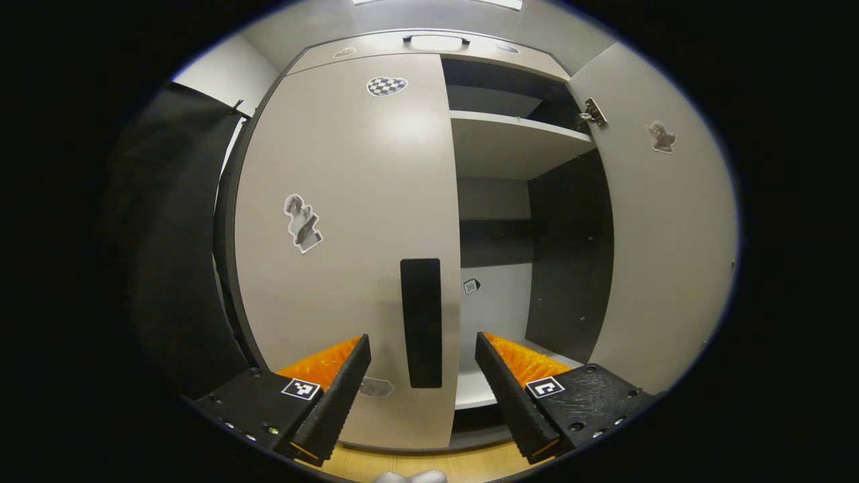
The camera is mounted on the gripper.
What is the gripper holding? The gripper is not holding anything.
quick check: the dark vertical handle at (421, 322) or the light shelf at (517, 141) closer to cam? dark vertical handle
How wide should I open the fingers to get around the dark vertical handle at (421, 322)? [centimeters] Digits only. 3.2
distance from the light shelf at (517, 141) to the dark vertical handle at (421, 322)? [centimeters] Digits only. 29.2
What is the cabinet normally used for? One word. Storage
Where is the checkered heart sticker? It is on the upper part of the closed cabinet door.
